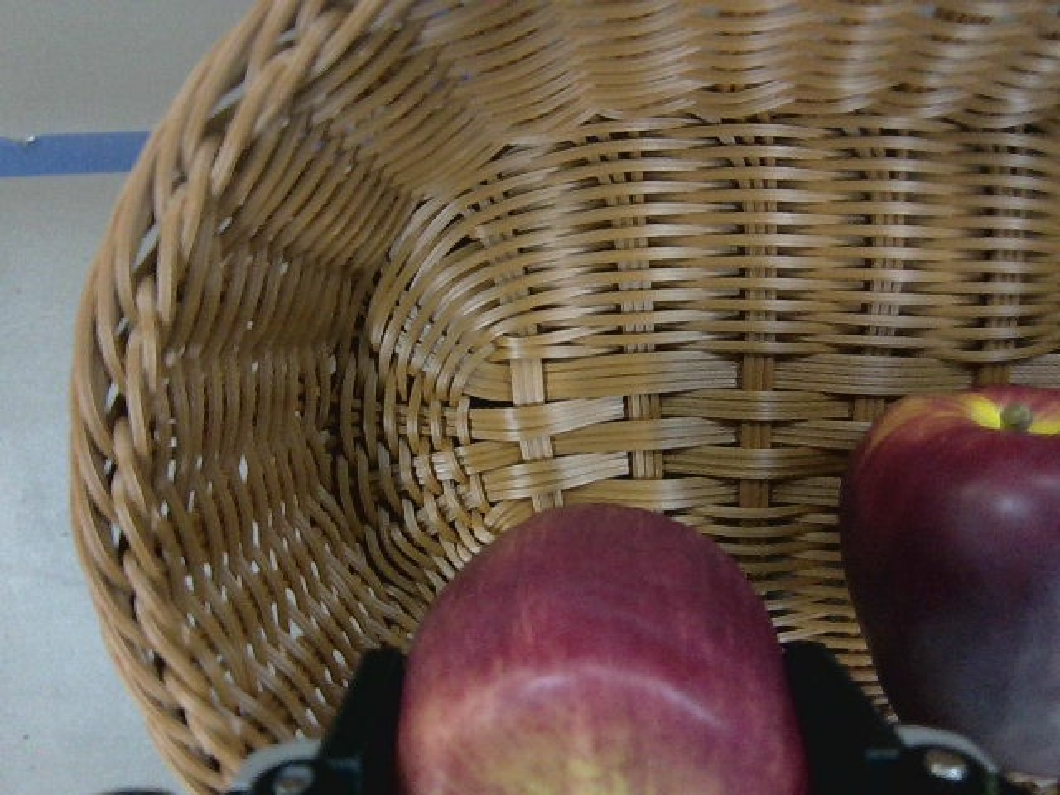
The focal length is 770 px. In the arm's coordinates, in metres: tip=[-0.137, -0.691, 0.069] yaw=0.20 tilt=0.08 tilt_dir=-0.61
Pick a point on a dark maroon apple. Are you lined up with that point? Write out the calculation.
Dark maroon apple: at (598, 658)
Spot straight below the gripper: (562, 562)
Error right in the picture: about -0.004 m
Error up in the picture: about 0.028 m (as if seen from straight overhead; perspective puts the point's pixel below the landing spot)
Picture right, in the arm's axes = (cos(yaw), sin(yaw)) = (cos(0.20), sin(0.20)) = (0.980, 0.199)
Picture up, in the arm's axes = (-sin(yaw), cos(yaw)) = (-0.199, 0.980)
Move = error right * picture right + error up * picture up = -0.004 * (0.980, 0.199) + 0.028 * (-0.199, 0.980) = (-0.009, 0.027) m
Target = tip + move = (-0.137, -0.691) + (-0.009, 0.027) = (-0.146, -0.664) m
Distance to move = sqrt((-0.009)^2 + 0.027^2) = 0.028 m
Lined up (within 0.02 m)? 0.028 >= 0.02, so no
